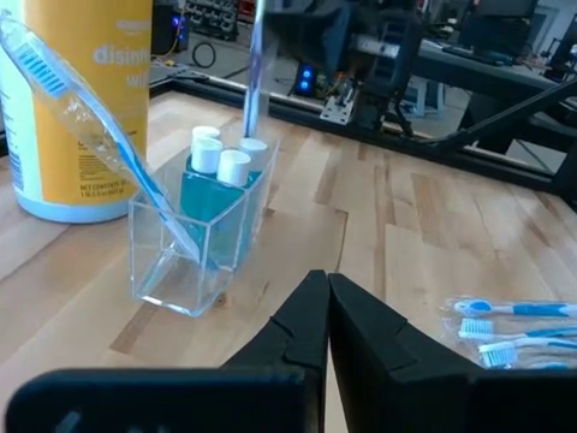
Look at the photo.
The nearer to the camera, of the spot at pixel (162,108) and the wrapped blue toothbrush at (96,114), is the wrapped blue toothbrush at (96,114).
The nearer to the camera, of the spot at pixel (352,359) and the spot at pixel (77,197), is the spot at pixel (352,359).
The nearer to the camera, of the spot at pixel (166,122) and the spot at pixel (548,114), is the spot at pixel (166,122).
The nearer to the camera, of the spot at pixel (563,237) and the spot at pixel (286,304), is the spot at pixel (286,304).
